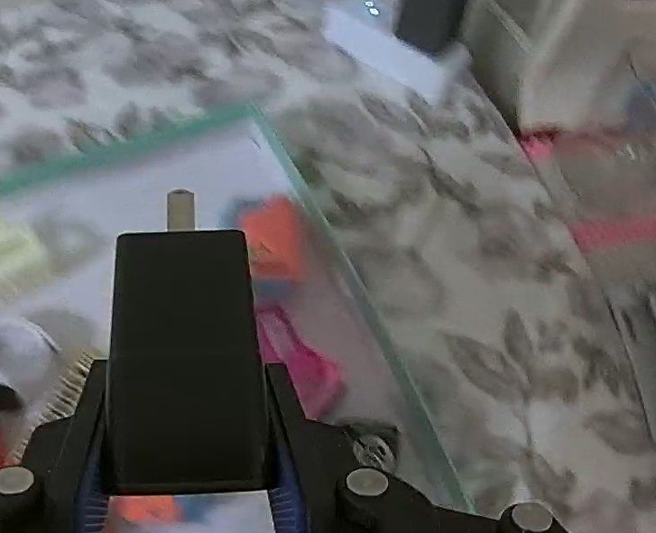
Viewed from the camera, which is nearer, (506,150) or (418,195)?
(418,195)

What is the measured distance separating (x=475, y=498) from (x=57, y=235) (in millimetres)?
272

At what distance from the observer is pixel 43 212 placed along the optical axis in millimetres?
303

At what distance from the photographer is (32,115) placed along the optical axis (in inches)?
13.61

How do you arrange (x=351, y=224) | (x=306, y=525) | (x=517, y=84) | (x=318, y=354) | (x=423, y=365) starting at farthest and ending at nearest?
(x=517, y=84), (x=351, y=224), (x=423, y=365), (x=318, y=354), (x=306, y=525)

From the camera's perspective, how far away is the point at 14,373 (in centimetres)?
22.5

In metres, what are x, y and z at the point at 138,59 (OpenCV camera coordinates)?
(-0.140, -0.160, 0.386)

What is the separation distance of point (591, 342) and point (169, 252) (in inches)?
11.17

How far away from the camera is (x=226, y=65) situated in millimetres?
390

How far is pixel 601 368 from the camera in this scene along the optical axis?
0.977 ft

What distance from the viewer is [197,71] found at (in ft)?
1.258

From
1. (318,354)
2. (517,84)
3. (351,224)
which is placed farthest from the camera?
(517,84)

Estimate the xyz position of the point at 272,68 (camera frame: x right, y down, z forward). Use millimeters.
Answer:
(-37, -146, 392)

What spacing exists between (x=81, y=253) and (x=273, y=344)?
130mm

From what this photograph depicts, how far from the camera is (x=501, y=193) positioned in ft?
1.161

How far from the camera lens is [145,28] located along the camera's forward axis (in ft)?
1.331

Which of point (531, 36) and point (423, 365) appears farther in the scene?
point (531, 36)

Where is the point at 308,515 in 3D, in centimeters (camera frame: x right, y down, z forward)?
(-0.1, 3.5, 7.4)

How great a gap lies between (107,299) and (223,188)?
0.318ft

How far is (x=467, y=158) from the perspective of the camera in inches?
14.43

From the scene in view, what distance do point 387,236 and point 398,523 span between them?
0.857 feet

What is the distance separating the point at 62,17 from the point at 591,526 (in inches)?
21.13

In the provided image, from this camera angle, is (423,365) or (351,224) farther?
(351,224)
